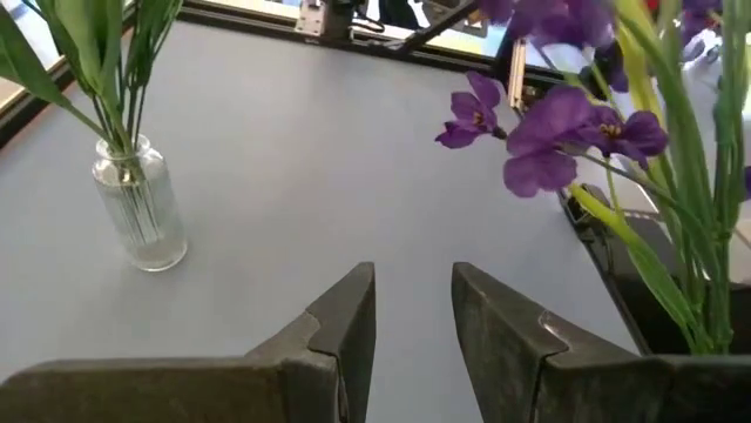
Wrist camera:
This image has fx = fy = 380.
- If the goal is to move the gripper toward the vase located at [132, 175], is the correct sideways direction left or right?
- left
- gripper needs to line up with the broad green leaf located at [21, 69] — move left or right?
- left
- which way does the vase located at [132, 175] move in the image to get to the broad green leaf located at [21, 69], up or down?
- up
